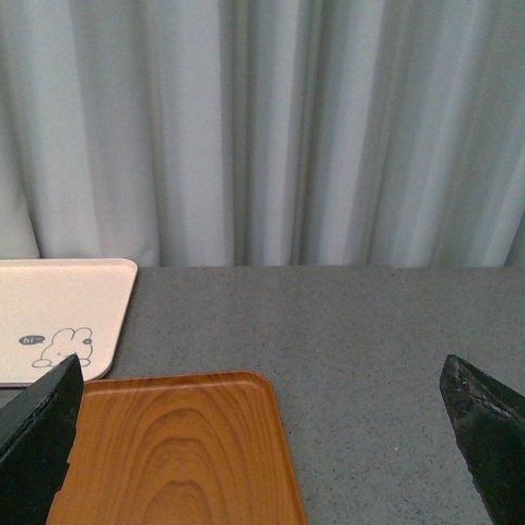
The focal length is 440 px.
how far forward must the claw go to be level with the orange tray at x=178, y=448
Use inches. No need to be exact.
7 inches
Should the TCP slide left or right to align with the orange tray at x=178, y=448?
left
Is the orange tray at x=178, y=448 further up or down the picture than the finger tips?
down
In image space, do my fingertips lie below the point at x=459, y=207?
yes
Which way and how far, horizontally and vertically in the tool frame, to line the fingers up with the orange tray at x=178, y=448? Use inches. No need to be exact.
2 inches to the left, 11 inches down
